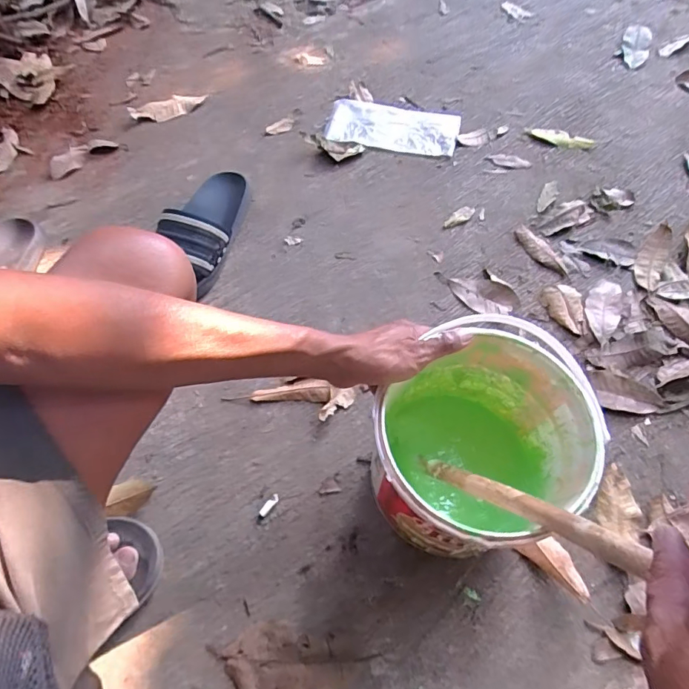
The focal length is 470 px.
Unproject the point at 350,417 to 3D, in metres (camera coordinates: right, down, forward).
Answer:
(0.008, 0.091, 0.594)

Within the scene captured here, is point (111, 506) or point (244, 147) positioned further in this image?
point (244, 147)

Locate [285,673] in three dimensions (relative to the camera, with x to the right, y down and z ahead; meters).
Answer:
(-0.058, 0.320, 0.460)

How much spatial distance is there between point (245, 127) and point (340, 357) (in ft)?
2.294

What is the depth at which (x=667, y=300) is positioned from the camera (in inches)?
26.77

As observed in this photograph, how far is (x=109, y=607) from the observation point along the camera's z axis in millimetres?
368

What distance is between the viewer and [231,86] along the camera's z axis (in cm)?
95.4

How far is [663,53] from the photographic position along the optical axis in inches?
40.60

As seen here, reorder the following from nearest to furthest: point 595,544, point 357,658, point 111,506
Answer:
point 595,544
point 357,658
point 111,506

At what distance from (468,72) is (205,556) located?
1.015m

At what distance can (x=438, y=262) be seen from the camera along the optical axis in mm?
724

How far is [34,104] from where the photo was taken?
942 mm

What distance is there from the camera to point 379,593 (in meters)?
0.500

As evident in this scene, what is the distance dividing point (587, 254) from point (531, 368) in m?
0.376

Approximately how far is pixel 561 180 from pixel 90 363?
2.654 ft

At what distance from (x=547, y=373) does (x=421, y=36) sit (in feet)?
3.156

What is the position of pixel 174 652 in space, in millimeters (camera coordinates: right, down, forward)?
(-170, 308, 472)

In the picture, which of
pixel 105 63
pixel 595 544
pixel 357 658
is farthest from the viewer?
pixel 105 63

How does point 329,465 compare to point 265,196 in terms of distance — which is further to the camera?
point 265,196

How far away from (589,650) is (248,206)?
28.53 inches

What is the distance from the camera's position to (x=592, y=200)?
0.787 m

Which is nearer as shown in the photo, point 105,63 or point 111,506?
point 111,506

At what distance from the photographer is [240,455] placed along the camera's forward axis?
0.570 metres
